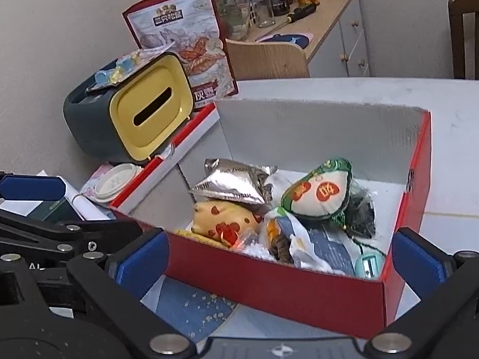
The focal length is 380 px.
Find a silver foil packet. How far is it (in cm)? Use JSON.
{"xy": [234, 184], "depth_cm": 41.9}
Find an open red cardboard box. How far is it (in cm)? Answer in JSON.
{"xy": [285, 285], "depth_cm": 27.4}
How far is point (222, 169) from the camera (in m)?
0.43
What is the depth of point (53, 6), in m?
0.55
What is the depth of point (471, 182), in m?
0.40
